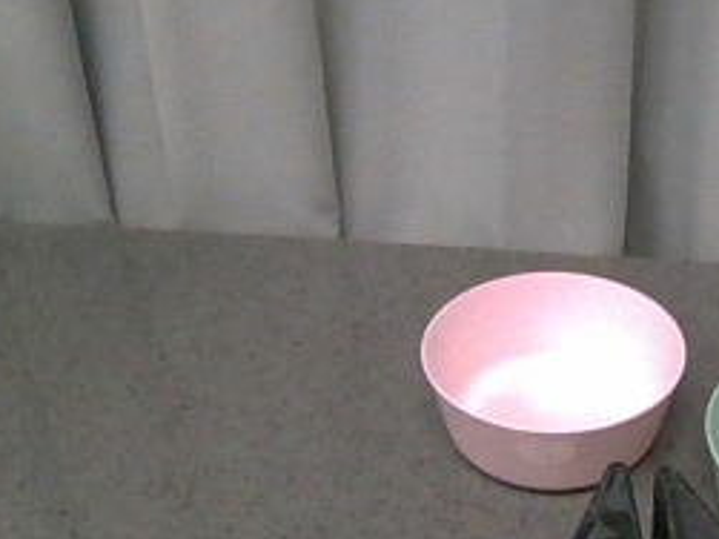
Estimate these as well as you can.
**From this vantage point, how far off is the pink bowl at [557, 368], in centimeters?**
57 cm.

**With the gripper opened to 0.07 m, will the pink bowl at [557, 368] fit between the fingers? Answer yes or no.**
No.

